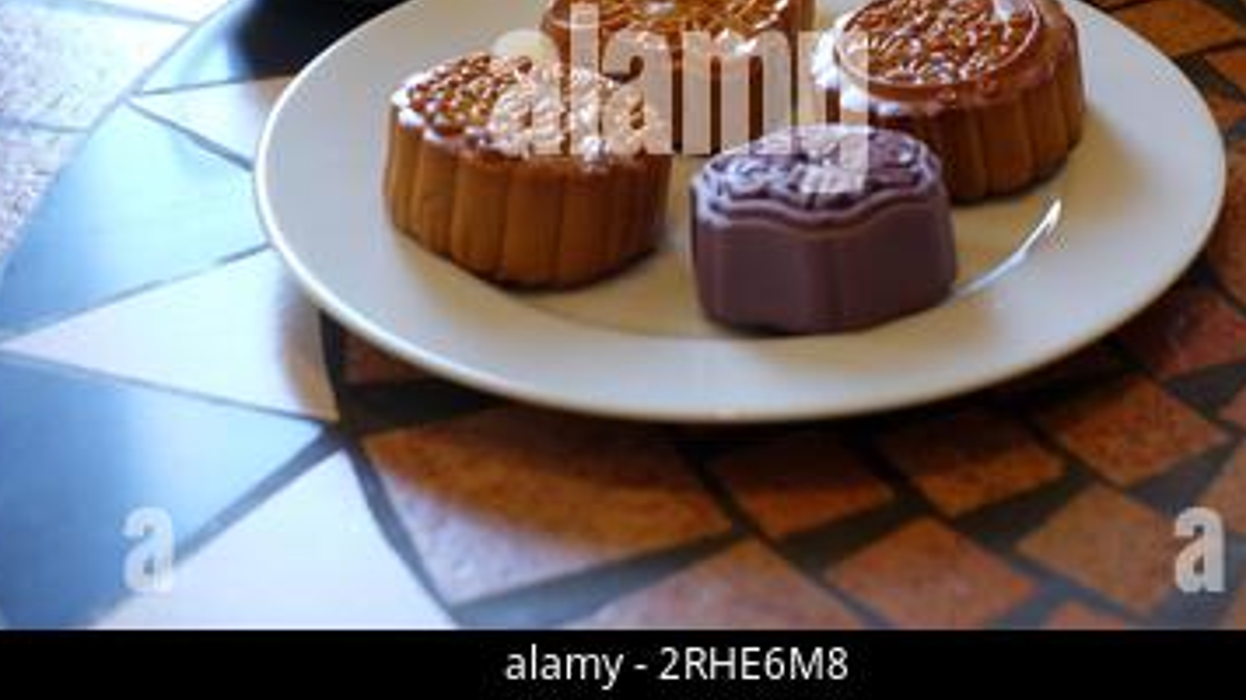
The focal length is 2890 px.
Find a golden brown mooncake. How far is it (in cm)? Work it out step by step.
Position in the image: (523, 169)
Edges: (390, 134), (663, 208)
Size in the image = √((663 - 390)² + (208 - 134)²) = 283 px
True size ≈ 7.5 cm
Depth = focal length × true size / size in the image = 2890 × 7.5 / 283 = 76.6 cm
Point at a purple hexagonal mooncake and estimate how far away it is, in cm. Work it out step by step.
Position in the image: (820, 229)
Edges: (691, 239), (950, 218)
Size in the image = √((950 - 691)² + (239 - 218)²) = 260 px
True size ≈ 6.7 cm
Depth = focal length × true size / size in the image = 2890 × 6.7 / 260 = 74.5 cm
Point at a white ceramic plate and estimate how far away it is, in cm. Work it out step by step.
Position in the image: (656, 309)
Edges: (271, 232), (1202, 232)
Size in the image = 1202 - 271 = 931 px
True size ≈ 24.6 cm
Depth = focal length × true size / size in the image = 2890 × 24.6 / 931 = 76.4 cm
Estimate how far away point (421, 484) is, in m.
0.71
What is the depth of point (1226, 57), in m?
0.88
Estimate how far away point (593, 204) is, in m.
0.76
